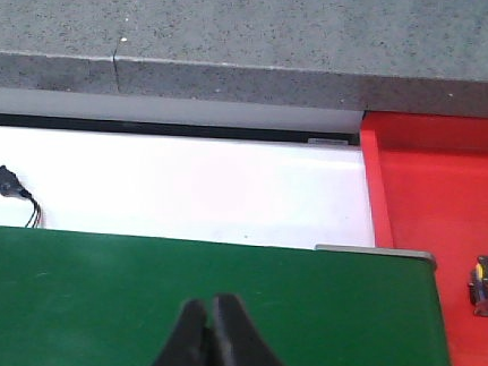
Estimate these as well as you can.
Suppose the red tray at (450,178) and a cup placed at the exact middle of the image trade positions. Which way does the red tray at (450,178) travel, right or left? left
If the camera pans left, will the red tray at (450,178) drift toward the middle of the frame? no
